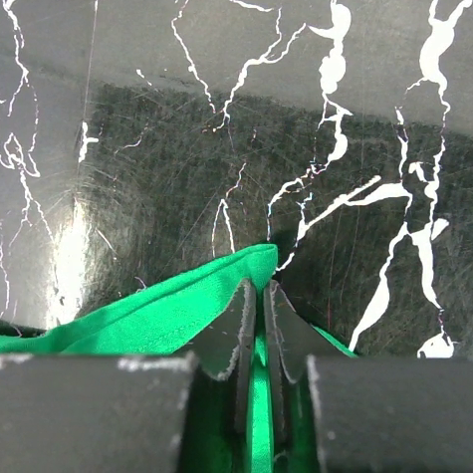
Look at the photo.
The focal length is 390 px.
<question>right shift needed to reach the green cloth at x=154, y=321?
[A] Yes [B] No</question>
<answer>B</answer>
